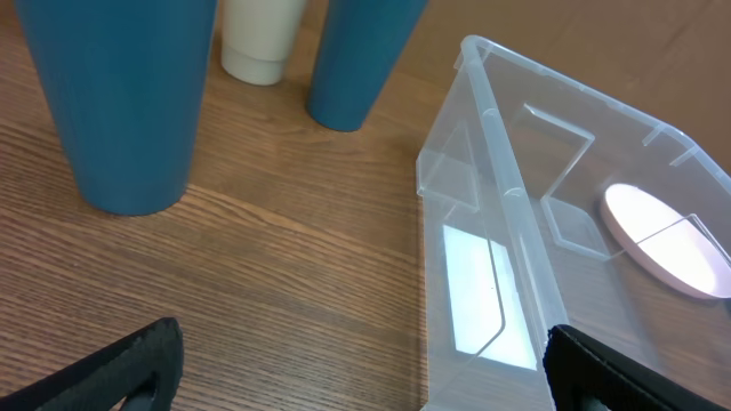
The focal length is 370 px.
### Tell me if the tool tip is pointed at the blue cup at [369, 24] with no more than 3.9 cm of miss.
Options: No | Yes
No

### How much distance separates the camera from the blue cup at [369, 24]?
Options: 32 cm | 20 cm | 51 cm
32 cm

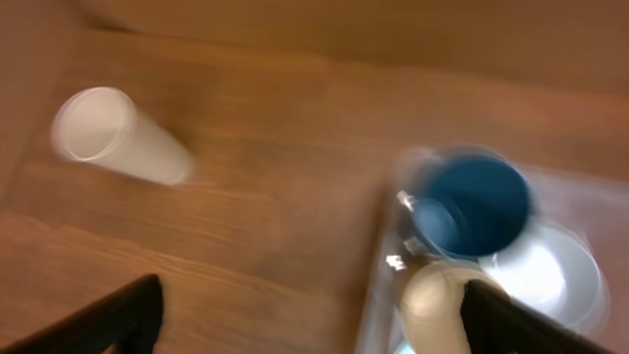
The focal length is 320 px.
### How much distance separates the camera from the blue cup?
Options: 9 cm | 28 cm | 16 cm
28 cm

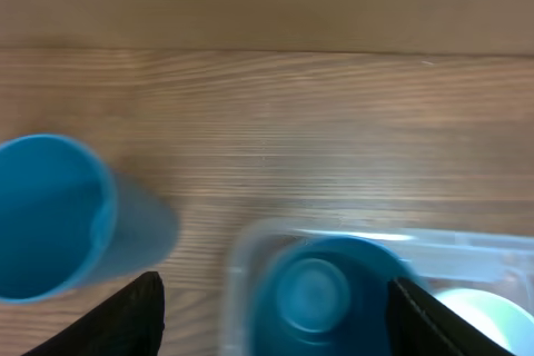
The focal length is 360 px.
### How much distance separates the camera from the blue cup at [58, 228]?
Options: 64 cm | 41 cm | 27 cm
27 cm

